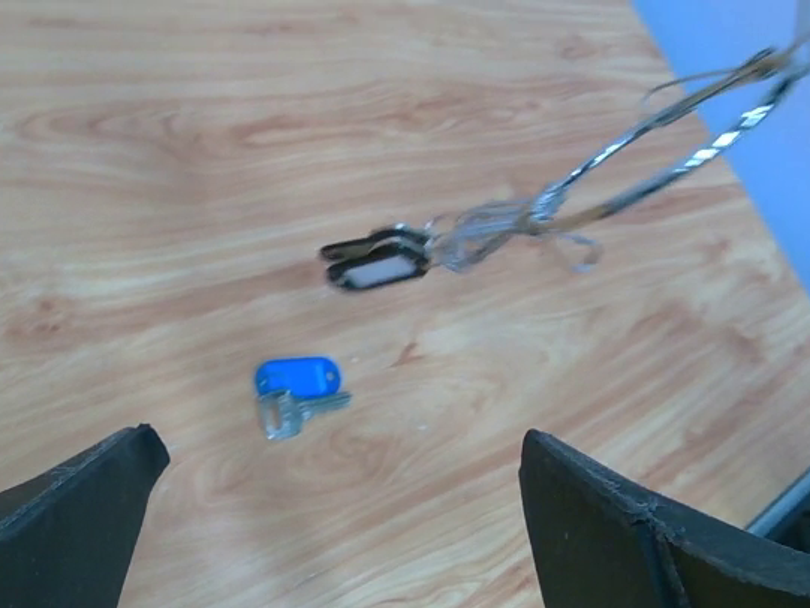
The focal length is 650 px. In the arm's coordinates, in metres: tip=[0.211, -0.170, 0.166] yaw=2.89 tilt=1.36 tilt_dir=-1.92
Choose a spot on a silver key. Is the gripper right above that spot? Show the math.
Silver key: at (285, 411)
Going straight down, the gripper lands at: (174, 551)
Error right in the picture ~ 0.045 m
Error up in the picture ~ 0.073 m
Picture right, in the arm's axes = (cos(yaw), sin(yaw)) = (cos(2.89), sin(2.89)) = (-0.969, 0.249)
Picture up, in the arm's axes = (-sin(yaw), cos(yaw)) = (-0.249, -0.969)
Move = error right * picture right + error up * picture up = 0.045 * (-0.969, 0.249) + 0.073 * (-0.249, -0.969) = (-0.062, -0.060) m
Goal = tip + move = (0.211, -0.170) + (-0.062, -0.060) = (0.149, -0.230) m
Distance to move = sqrt((-0.062)**2 + (-0.060)**2) = 0.086 m
Lined up (within 0.02 m)? 0.086 >= 0.02, so no
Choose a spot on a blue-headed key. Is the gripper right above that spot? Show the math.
Blue-headed key: at (306, 375)
Going straight down, the gripper lands at: (174, 551)
Error right in the picture ~ 0.055 m
Error up in the picture ~ 0.093 m
Picture right, in the arm's axes = (cos(yaw), sin(yaw)) = (cos(2.89), sin(2.89)) = (-0.969, 0.249)
Picture up, in the arm's axes = (-sin(yaw), cos(yaw)) = (-0.249, -0.969)
Move = error right * picture right + error up * picture up = 0.055 * (-0.969, 0.249) + 0.093 * (-0.249, -0.969) = (-0.076, -0.076) m
Goal = tip + move = (0.211, -0.170) + (-0.076, -0.076) = (0.135, -0.246) m
Distance to move = sqrt((-0.076)**2 + (-0.076)**2) = 0.107 m
Lined up (within 0.02 m)? 0.107 >= 0.02, so no
